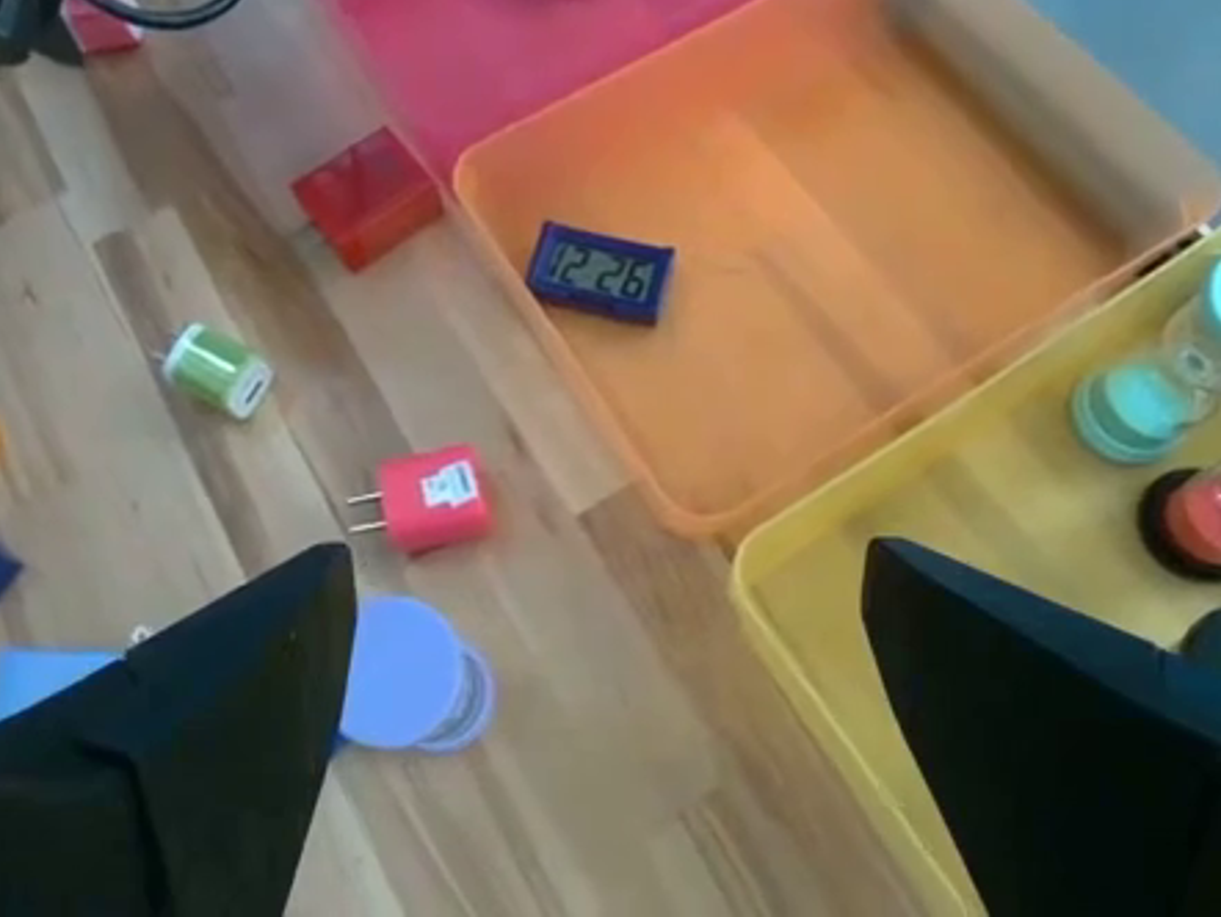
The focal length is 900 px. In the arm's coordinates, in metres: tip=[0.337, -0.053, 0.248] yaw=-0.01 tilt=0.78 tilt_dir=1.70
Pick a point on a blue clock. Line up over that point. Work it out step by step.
Blue clock: at (595, 272)
Spot straight below the gripper: (654, 734)
Error right in the image ≈ -0.019 m
Error up in the image ≈ 0.197 m
Image right, in the arm's axes = (cos(yaw), sin(yaw)) = (cos(-0.01), sin(-0.01)) = (1.000, -0.010)
Image up, in the arm's axes = (-sin(yaw), cos(yaw)) = (0.010, 1.000)
Move = error right · image right + error up · image up = -0.019 · (1.000, -0.010) + 0.197 · (0.010, 1.000) = (-0.017, 0.197) m
Goal = tip + move = (0.337, -0.053) + (-0.017, 0.197) = (0.320, 0.144) m
Distance to move = √((-0.017)² + 0.197²) = 0.198 m
Lined up to begin with (within 0.02 m)? 0.198 ≥ 0.02, so no
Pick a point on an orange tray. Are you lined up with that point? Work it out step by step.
Orange tray: at (907, 183)
Spot straight below the gripper: (654, 734)
Error right in the image ≈ 0.131 m
Error up in the image ≈ 0.248 m
Image right, in the arm's axes = (cos(yaw), sin(yaw)) = (cos(-0.01), sin(-0.01)) = (1.000, -0.010)
Image up, in the arm's axes = (-sin(yaw), cos(yaw)) = (0.010, 1.000)
Move = error right · image right + error up · image up = 0.131 · (1.000, -0.010) + 0.248 · (0.010, 1.000) = (0.133, 0.247) m
Goal = tip + move = (0.337, -0.053) + (0.133, 0.247) = (0.470, 0.194) m
Distance to move = √(0.133² + 0.247²) = 0.281 m
Lined up (within 0.02 m)? 0.281 ≥ 0.02, so no
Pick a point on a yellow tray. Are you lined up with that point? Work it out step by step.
Yellow tray: at (987, 487)
Spot straight below the gripper: (654, 734)
Error right in the image ≈ 0.141 m
Error up in the image ≈ 0.096 m
Image right, in the arm's axes = (cos(yaw), sin(yaw)) = (cos(-0.01), sin(-0.01)) = (1.000, -0.010)
Image up, in the arm's axes = (-sin(yaw), cos(yaw)) = (0.010, 1.000)
Move = error right · image right + error up · image up = 0.141 · (1.000, -0.010) + 0.096 · (0.010, 1.000) = (0.142, 0.095) m
Goal = tip + move = (0.337, -0.053) + (0.142, 0.095) = (0.479, 0.042) m
Distance to move = √(0.142² + 0.095²) = 0.171 m
Lined up (within 0.02 m)? 0.171 ≥ 0.02, so no
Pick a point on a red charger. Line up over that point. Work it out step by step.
Red charger: at (429, 498)
Spot straight below the gripper: (654, 734)
Error right in the image ≈ -0.084 m
Error up in the image ≈ 0.085 m
Image right, in the arm's axes = (cos(yaw), sin(yaw)) = (cos(-0.01), sin(-0.01)) = (1.000, -0.010)
Image up, in the arm's axes = (-sin(yaw), cos(yaw)) = (0.010, 1.000)
Move = error right · image right + error up · image up = -0.084 · (1.000, -0.010) + 0.085 · (0.010, 1.000) = (-0.083, 0.086) m
Goal = tip + move = (0.337, -0.053) + (-0.083, 0.086) = (0.254, 0.033) m
Distance to move = √((-0.083)² + 0.086²) = 0.120 m
Lined up to begin with (within 0.02 m)? 0.120 ≥ 0.02, so no
